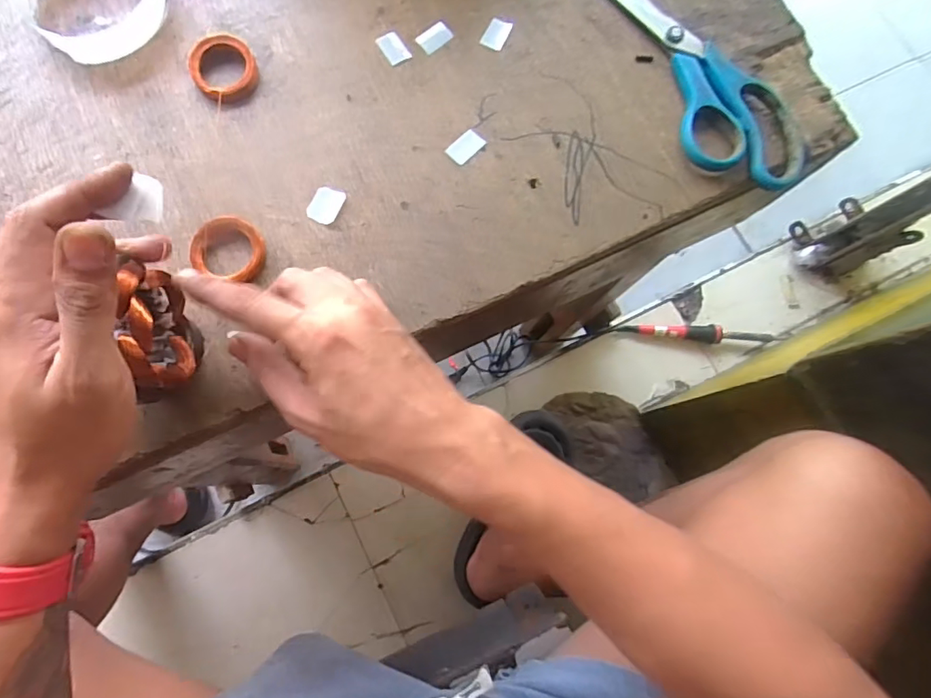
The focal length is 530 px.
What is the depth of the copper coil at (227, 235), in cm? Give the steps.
Opposite edges: (189, 249), (266, 249)
True size across the view ~ 4.8 cm
Apparent size = 266 - 189 = 77 px
Depth = focal length * true size / apparent size = 530 * 4.8 / 77 = 33.0 cm
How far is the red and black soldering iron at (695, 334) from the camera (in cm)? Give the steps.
Opposite edges: (612, 331), (778, 339)
True size across the view ~ 25.4 cm
Apparent size = sqrt((778 - 612)**2 + (339 - 331)**2) = 166 px
Depth = focal length * true size / apparent size = 530 * 25.4 / 166 = 81.1 cm
